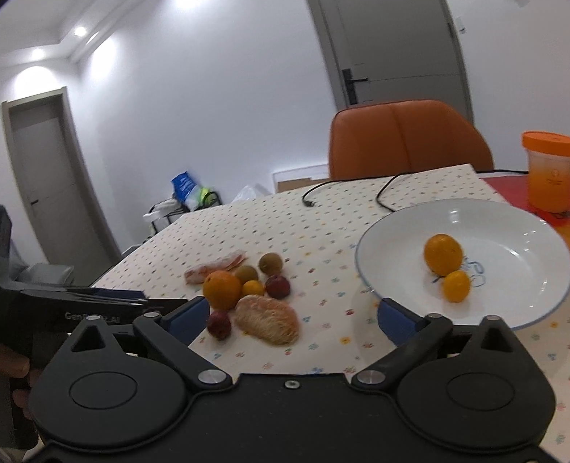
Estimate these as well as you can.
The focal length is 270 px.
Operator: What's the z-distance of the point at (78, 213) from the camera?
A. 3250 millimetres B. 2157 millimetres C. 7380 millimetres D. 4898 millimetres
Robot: B. 2157 millimetres
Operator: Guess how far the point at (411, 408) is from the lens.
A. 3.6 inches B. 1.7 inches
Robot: B. 1.7 inches
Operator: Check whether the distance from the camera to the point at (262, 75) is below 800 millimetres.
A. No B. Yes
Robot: A. No
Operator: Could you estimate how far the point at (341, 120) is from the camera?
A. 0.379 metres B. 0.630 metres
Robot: B. 0.630 metres
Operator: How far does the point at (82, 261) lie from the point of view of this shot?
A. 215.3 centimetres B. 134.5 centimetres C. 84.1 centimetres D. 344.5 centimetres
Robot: A. 215.3 centimetres
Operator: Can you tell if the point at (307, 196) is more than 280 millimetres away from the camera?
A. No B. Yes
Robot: B. Yes
